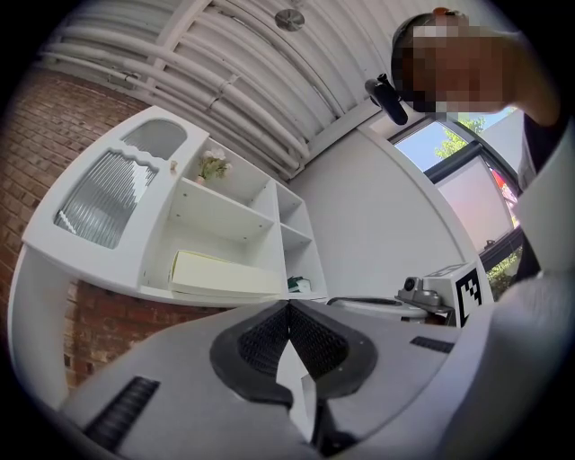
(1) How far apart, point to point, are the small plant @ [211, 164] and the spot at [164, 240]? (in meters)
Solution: 0.360 m
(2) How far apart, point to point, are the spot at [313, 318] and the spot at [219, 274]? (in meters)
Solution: 0.221 m
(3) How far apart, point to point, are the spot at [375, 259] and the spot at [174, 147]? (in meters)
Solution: 1.149 m
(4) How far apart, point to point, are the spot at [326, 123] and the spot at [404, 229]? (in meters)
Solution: 1.459 m
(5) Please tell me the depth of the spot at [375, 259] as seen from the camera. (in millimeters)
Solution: 785 mm
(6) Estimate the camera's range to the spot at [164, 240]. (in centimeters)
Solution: 41.6 cm
